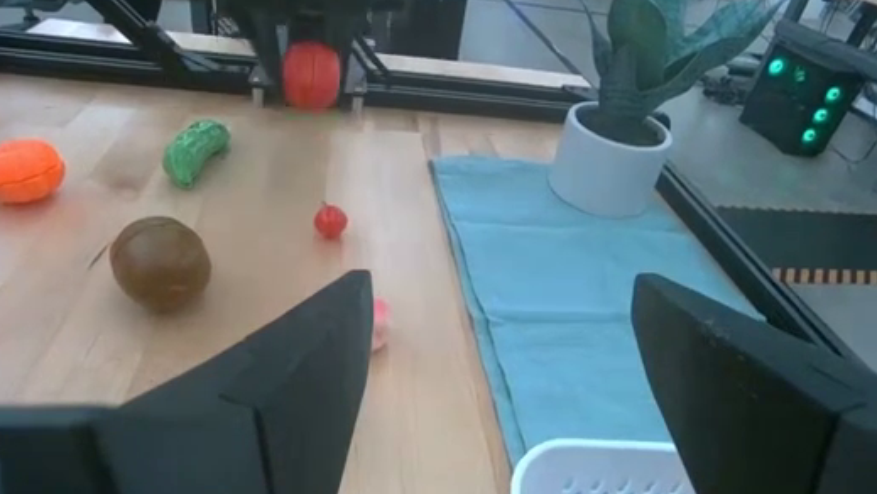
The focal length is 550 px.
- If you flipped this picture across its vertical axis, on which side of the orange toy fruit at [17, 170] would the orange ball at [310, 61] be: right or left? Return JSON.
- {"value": "left"}
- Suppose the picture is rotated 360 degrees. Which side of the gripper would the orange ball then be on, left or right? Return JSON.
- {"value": "left"}
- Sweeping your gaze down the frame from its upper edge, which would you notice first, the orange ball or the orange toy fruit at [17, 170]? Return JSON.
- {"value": "the orange ball"}
